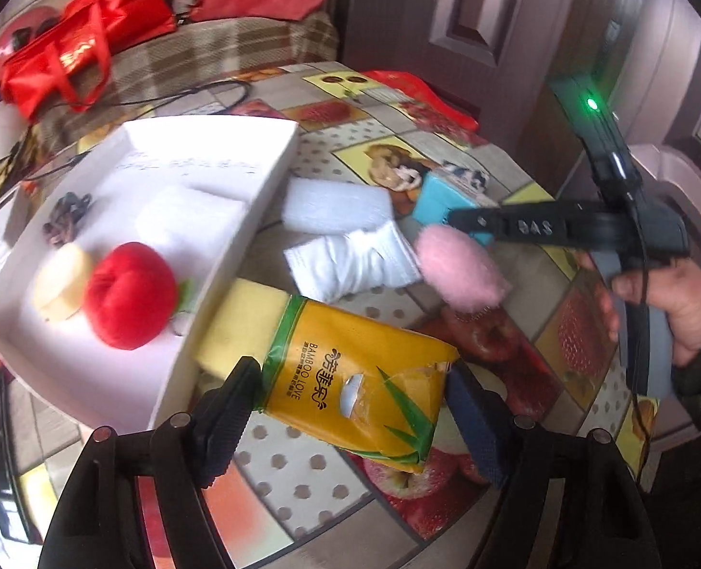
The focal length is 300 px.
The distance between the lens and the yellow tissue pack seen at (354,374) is 4.0 in.
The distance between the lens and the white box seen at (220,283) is 6.4 in.
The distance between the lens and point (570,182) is 15.5 in.
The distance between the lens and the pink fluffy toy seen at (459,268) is 6.8 in.
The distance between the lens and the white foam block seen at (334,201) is 9.1 in.
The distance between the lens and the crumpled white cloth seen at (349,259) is 7.3 in.
